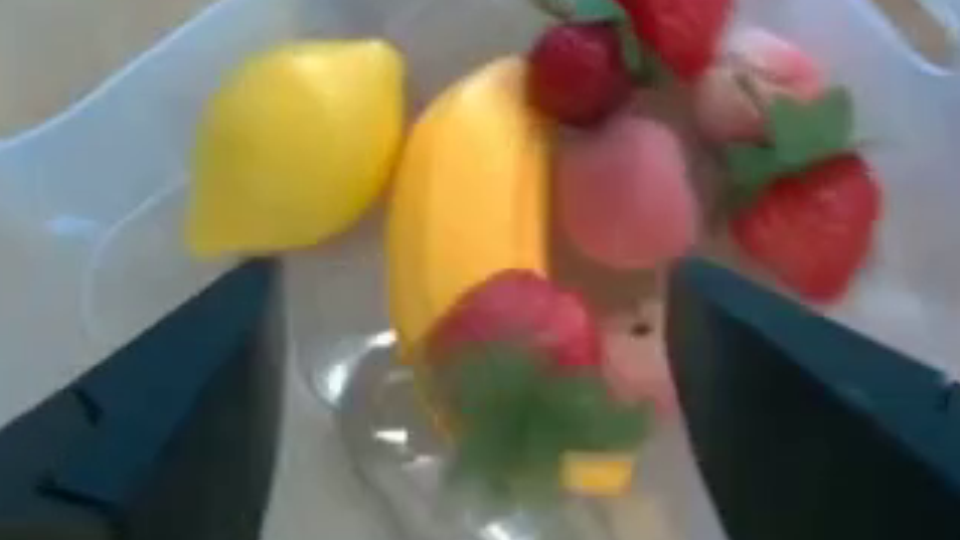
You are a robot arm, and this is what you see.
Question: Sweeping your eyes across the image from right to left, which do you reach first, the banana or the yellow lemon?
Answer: the banana

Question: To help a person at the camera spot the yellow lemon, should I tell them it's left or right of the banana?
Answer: left

